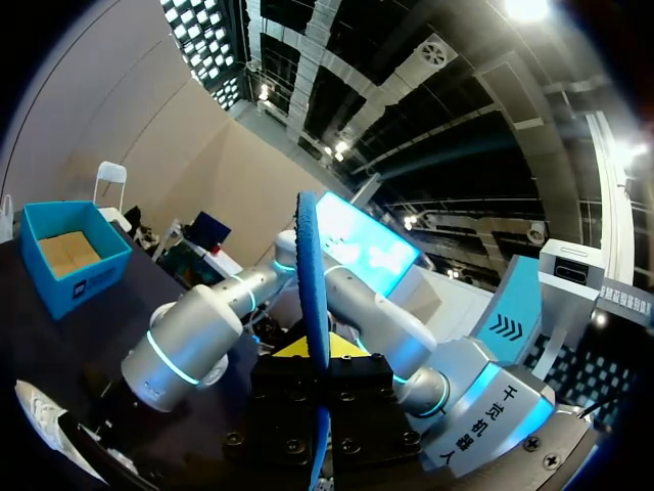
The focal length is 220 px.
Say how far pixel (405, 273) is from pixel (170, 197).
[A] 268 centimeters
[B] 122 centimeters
A
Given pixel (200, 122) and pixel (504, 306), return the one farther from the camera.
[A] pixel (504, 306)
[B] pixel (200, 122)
B
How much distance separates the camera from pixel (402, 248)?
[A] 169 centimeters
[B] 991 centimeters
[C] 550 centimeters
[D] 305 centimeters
A
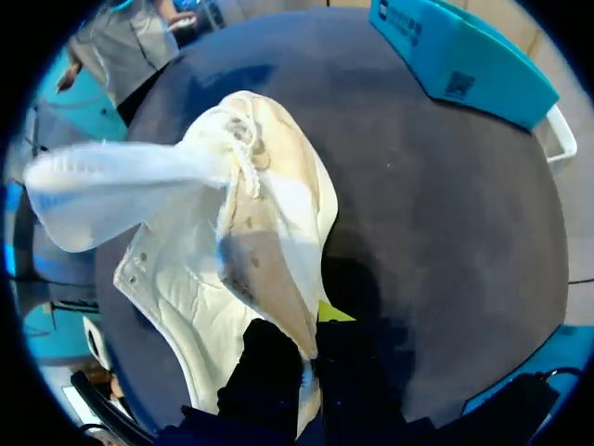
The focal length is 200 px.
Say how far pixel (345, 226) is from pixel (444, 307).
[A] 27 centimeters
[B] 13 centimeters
B
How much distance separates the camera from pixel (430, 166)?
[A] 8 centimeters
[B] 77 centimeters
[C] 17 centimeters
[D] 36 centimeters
C
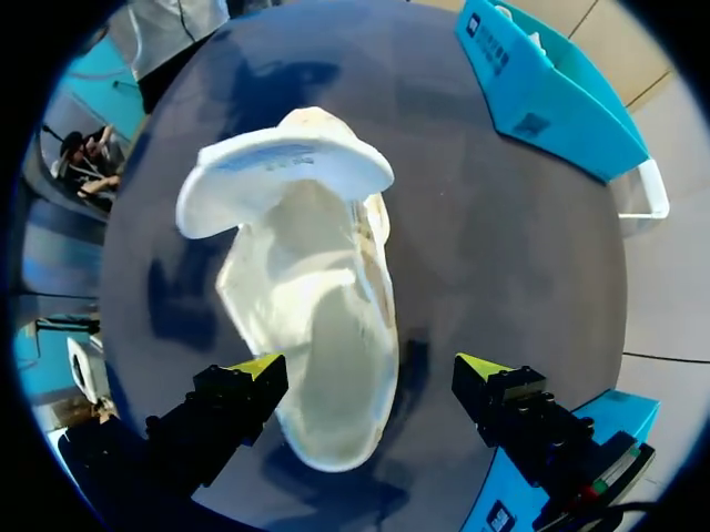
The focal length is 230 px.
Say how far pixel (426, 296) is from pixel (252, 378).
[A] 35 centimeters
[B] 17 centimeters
B
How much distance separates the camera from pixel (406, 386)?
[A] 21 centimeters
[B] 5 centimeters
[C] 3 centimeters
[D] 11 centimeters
A
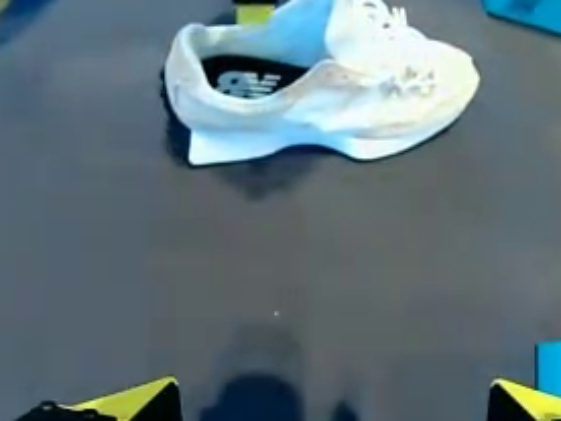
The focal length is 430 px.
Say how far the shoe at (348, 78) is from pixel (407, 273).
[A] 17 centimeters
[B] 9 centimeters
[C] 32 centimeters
A
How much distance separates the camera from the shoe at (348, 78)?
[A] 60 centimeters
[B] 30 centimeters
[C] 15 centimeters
B
